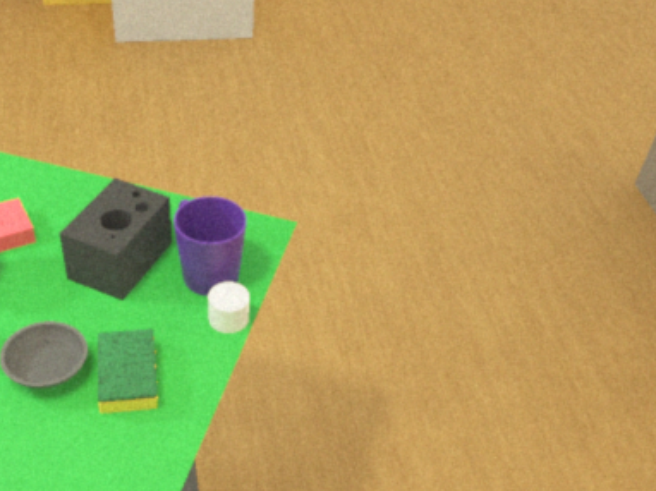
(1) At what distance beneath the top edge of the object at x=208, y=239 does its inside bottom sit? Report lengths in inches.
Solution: 3.2 inches
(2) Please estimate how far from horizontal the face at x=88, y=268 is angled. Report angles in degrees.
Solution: 90°
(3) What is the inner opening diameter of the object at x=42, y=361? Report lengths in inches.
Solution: 3.1 inches
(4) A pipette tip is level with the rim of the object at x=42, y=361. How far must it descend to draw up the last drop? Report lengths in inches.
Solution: 0.8 inches
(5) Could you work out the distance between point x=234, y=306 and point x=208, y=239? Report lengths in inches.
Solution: 4.7 inches
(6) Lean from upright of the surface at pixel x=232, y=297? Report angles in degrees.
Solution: 90°
